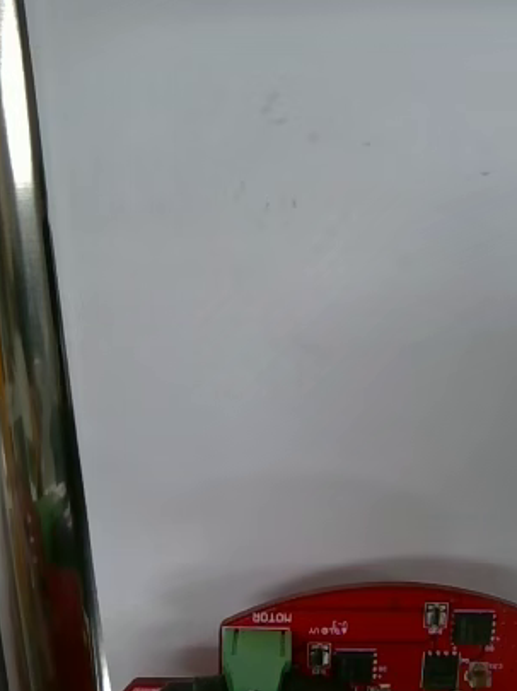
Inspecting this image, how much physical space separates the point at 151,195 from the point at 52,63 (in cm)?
2.4

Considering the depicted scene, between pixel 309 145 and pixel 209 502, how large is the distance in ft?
0.199

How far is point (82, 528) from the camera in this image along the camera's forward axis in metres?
0.114

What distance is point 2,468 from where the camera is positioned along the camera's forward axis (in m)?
0.111

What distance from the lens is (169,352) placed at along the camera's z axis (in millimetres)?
110

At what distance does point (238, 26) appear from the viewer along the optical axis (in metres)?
0.104

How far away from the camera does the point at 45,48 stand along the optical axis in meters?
0.103

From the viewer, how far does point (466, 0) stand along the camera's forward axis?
0.104 m

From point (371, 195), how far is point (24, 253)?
5.5 centimetres

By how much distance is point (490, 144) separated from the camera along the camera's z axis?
0.352ft

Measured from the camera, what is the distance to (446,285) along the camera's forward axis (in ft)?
0.361

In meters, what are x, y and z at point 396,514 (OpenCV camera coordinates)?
(0.024, 0.029, 0.115)

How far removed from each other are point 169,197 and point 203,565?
63 mm

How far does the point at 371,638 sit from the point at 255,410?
42 mm

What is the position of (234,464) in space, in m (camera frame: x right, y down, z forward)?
(-0.004, 0.020, 0.113)

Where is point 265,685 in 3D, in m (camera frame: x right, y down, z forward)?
(0.001, 0.053, 0.101)

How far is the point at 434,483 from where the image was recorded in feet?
0.377

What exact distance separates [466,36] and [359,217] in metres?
0.032
